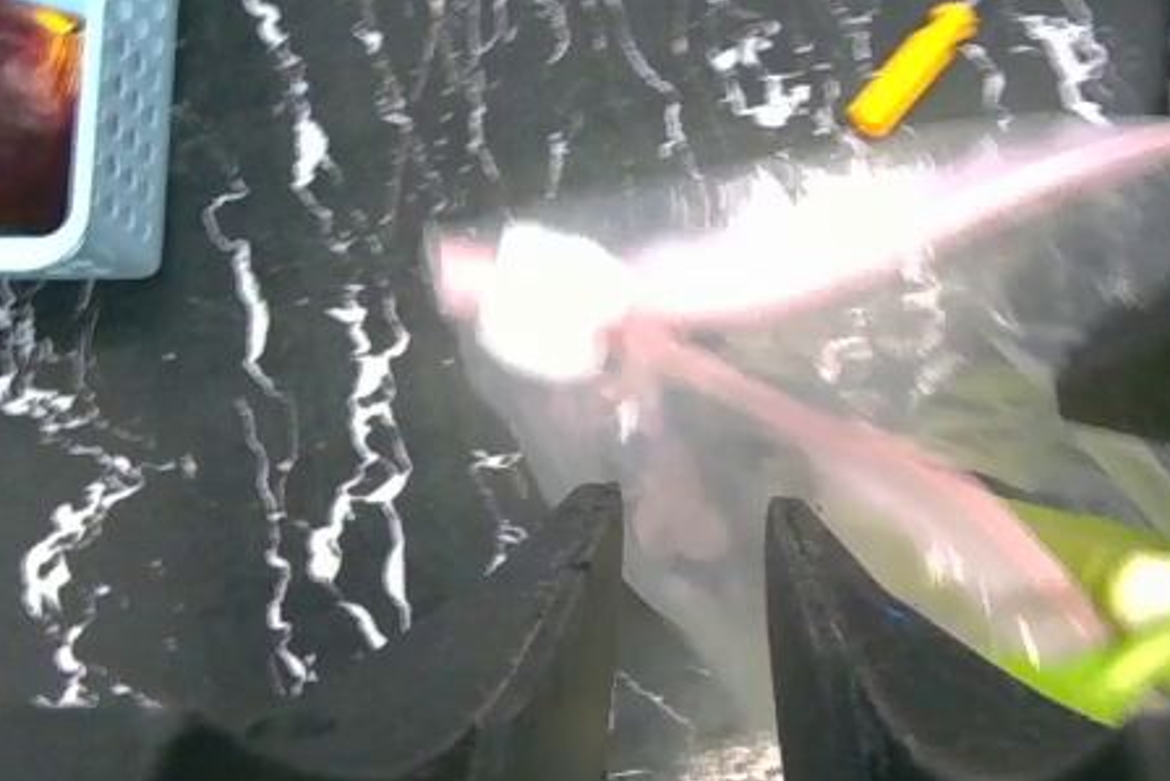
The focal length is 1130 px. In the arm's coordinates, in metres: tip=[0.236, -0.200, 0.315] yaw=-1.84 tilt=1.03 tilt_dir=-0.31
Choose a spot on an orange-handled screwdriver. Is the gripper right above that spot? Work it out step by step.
Orange-handled screwdriver: pixel (923, 58)
Going straight down, the gripper lands at: (648, 547)
Offset right in the picture ≈ 0.111 m
Offset up in the picture ≈ 0.199 m
Picture right, in the arm's axes = (cos(yaw), sin(yaw)) = (cos(-1.84), sin(-1.84)) = (-0.266, -0.964)
Picture up, in the arm's axes = (-sin(yaw), cos(yaw)) = (0.964, -0.266)
Move = offset right × picture right + offset up × picture up = 0.111 × (-0.266, -0.964) + 0.199 × (0.964, -0.266) = (0.162, -0.160) m
Target = tip + move = (0.236, -0.200) + (0.162, -0.160) = (0.398, -0.360) m
Length of the move = √(0.162² + (-0.160)²) = 0.228 m
Lined up (within 0.02 m)? 0.228 ≥ 0.02, so no
